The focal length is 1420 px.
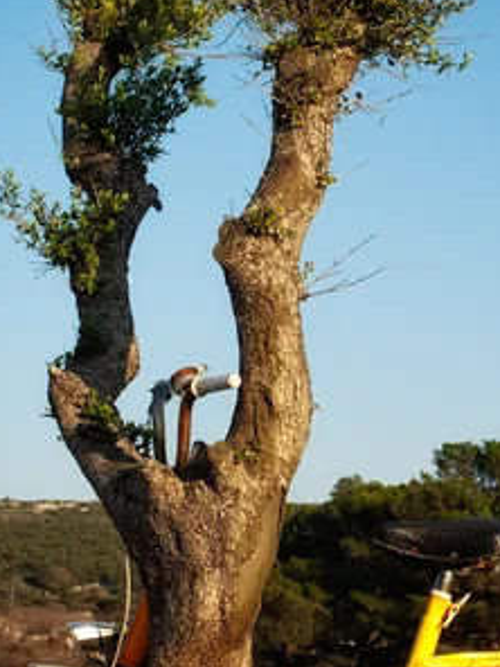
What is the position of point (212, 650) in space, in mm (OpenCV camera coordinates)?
(-130, 1105, 4927)

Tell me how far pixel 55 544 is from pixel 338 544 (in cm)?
2444

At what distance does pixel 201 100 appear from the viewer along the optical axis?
6.31 m

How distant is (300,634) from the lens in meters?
22.4

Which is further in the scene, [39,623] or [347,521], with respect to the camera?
[39,623]

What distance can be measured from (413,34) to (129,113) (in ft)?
4.34

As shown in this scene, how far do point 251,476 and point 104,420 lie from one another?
0.74 metres

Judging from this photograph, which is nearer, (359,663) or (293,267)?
(293,267)

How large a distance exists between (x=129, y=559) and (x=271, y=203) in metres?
1.45

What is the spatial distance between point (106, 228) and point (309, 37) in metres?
1.17

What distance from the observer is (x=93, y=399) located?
551 cm

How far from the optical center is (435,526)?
5.19 metres

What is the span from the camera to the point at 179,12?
20.3ft

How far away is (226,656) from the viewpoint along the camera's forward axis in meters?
4.94

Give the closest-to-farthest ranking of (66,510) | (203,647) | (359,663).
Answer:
(203,647) < (359,663) < (66,510)

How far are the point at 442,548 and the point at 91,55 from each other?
266 cm

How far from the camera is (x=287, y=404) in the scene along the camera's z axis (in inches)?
204

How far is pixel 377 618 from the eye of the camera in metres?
21.9

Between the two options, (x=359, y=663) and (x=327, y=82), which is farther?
(x=359, y=663)

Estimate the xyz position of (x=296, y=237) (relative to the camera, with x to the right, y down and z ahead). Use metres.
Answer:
(0.18, -0.37, 5.44)

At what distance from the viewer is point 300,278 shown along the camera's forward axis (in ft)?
18.0

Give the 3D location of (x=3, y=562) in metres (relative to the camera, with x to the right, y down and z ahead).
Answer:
(-7.45, 6.91, 42.76)

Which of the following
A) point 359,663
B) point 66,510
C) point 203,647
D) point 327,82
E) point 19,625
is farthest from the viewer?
point 66,510
